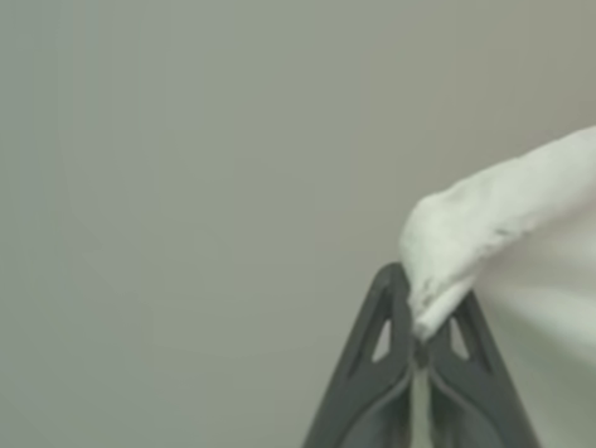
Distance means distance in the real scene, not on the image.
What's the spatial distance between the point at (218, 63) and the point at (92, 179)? Just about 8.6 centimeters.
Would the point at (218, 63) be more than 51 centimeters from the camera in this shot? no
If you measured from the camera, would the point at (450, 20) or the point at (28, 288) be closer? Closer: the point at (450, 20)
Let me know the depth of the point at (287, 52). It's roughly 28.8 centimeters from the lens.
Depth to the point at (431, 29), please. It's about 28.3 centimeters away.
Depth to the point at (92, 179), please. About 31.8 centimeters.
